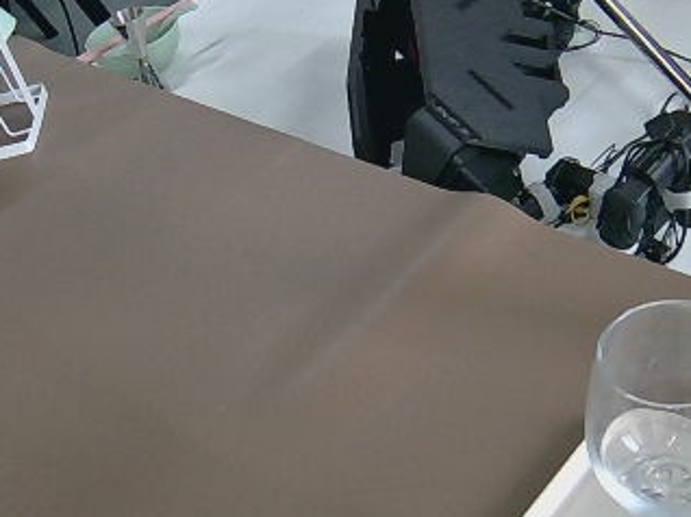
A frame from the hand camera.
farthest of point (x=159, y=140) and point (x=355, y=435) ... point (x=159, y=140)
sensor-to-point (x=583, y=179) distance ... 38 in
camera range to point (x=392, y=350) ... 29 in
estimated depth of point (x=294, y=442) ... 28 in
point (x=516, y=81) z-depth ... 38 in
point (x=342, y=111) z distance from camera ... 48 in
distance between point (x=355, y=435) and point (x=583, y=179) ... 15 in
